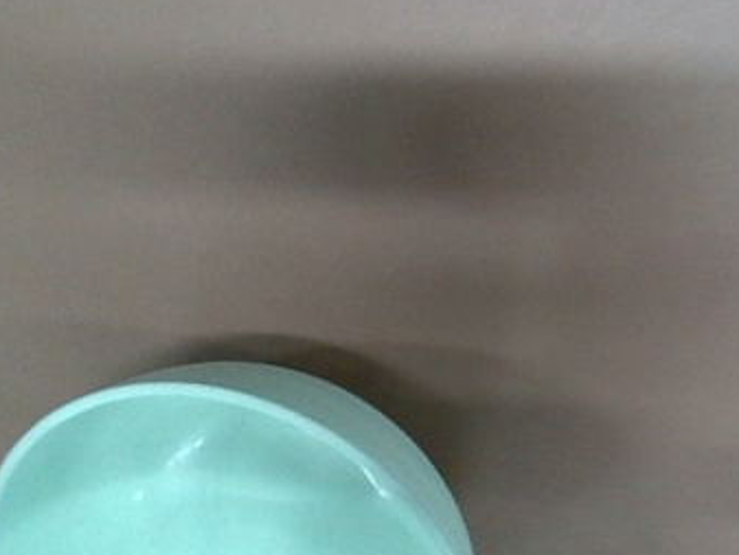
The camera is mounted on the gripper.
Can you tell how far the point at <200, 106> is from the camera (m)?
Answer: Around 0.234 m.
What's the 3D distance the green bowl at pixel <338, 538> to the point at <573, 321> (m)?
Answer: Around 0.097 m.
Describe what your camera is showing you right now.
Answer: I see part of a mint-green bowl at the lower left, cut off by the edges of the view, with bright glints of light on its inside. It rests on a plain brownish-grey surface with soft, blurry shadows across it. No other objects are in clear view.
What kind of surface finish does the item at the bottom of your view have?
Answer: Smooth and glossy
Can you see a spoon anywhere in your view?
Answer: No, there isn't one.
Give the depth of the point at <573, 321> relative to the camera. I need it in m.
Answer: Around 0.222 m.
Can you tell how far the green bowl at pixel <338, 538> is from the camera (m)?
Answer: Around 0.253 m.
